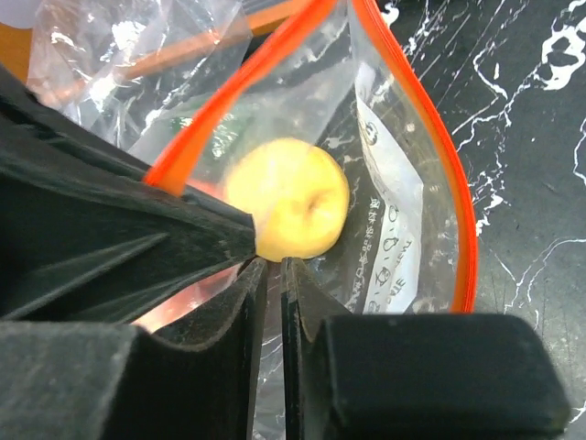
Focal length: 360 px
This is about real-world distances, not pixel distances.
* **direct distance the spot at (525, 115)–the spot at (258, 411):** 26 centimeters
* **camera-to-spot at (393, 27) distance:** 28 centimeters
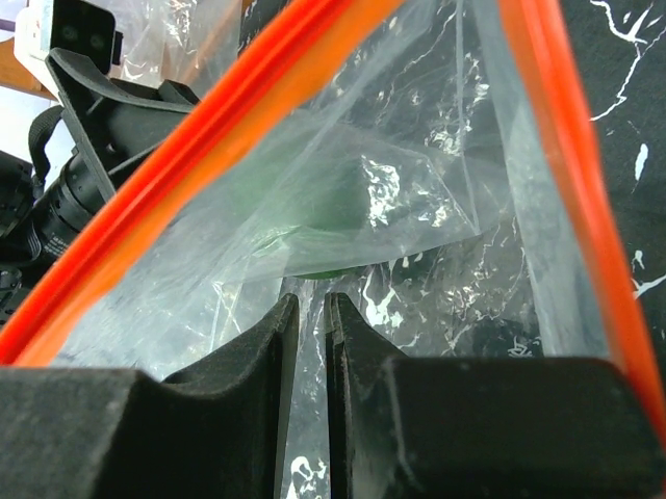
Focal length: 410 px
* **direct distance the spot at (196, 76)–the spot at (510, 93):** 36 centimeters
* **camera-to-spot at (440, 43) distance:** 18 centimeters
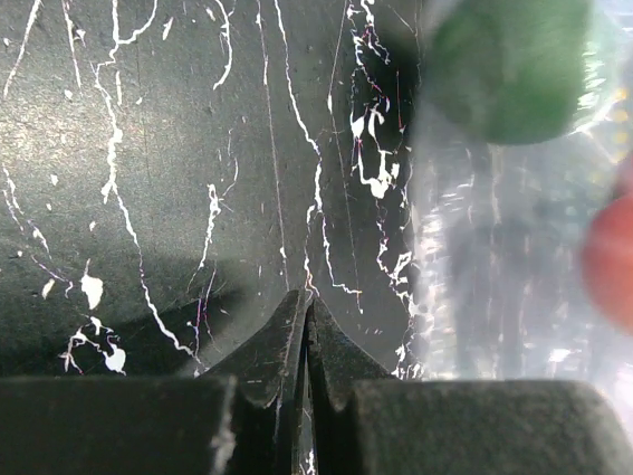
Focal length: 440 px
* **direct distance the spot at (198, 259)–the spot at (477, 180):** 20 centimeters
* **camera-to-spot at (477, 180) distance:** 28 centimeters
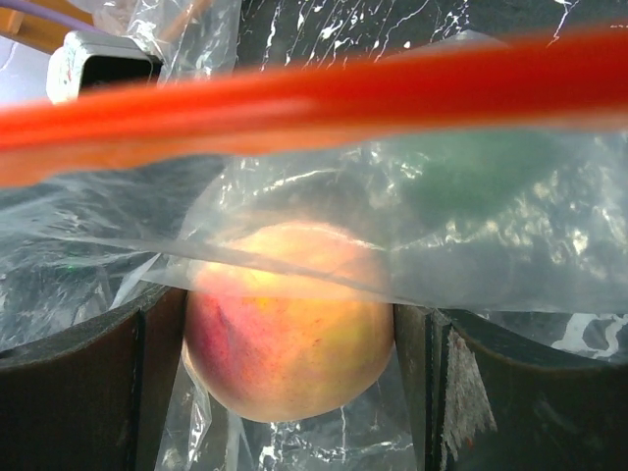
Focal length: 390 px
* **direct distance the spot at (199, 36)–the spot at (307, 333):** 45 centimeters
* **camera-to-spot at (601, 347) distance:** 16 centimeters
